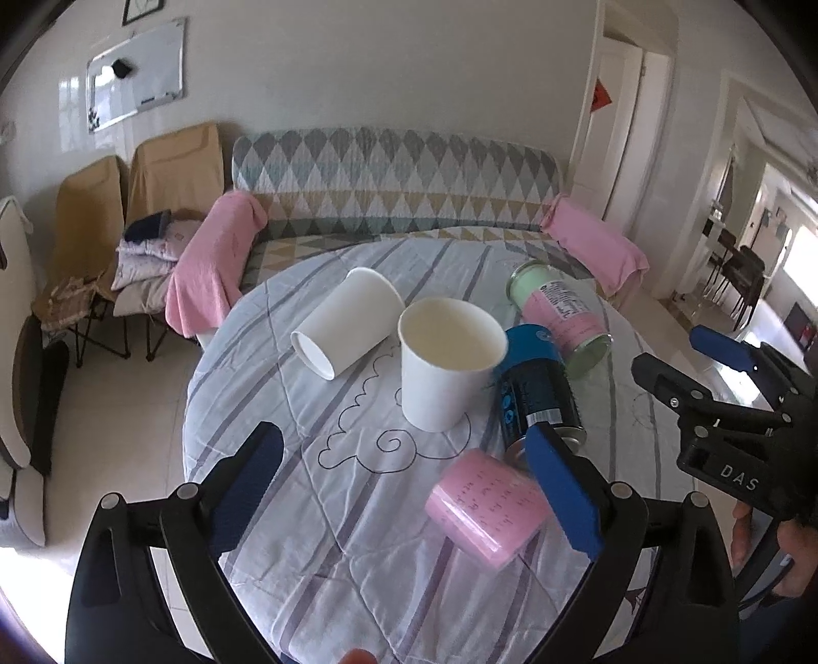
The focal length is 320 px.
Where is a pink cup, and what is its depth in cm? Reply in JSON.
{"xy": [484, 503], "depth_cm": 15.3}
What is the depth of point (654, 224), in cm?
181.8
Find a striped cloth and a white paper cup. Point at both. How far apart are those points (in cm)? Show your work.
Striped cloth: at (339, 563), depth: about 16.0 cm
White paper cup: at (453, 344), depth: about 21.3 cm
Offset in the image plane: about 15.8 cm
Depth offset = 21.3 - 16.0 = 5.3 cm
Distance = sqrt(offset in the image plane^2 + depth offset^2) = sqrt(15.8^2 + 5.3^2) = 16.7 cm
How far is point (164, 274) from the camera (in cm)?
91.5
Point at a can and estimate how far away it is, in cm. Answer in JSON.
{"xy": [535, 393], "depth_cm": 21.0}
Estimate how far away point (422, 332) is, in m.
0.21
